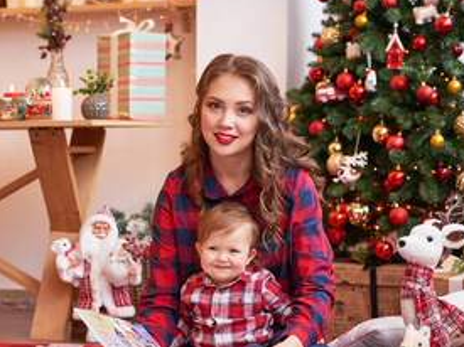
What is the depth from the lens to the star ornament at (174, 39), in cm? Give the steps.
Edges: (172, 23), (173, 58)
True size across the view ≈ 13.6 cm
Size in the image = √((173 − 172)² + (58 − 23)²) = 35 px
Focal length ≈ 970 px
Depth = focal length × true size ÷ size in the image = 970 × 13.6 ÷ 35 = 376.9 cm
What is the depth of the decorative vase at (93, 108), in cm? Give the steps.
Edges: (80, 106), (110, 106)
True size across the view ≈ 9.6 cm
Size in the image = 110 − 80 = 30 px
Depth = focal length × true size ÷ size in the image = 970 × 9.6 ÷ 30 = 310.4 cm
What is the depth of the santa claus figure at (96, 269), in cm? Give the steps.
Edges: (81, 226), (133, 316)
True size across the view ≈ 34.3 cm
Size in the image = √((133 − 81)² + (316 − 226)²) = 104 px
Depth = focal length × true size ÷ size in the image = 970 × 34.3 ÷ 104 = 319.9 cm
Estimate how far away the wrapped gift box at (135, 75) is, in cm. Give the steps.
Edges: (132, 31), (131, 119)
True size across the view ≈ 29.8 cm
Size in the image = √((132 − 131)² + (119 − 31)²) = 88 px
Depth = focal length × true size ÷ size in the image = 970 × 29.8 ÷ 88 = 328.5 cm
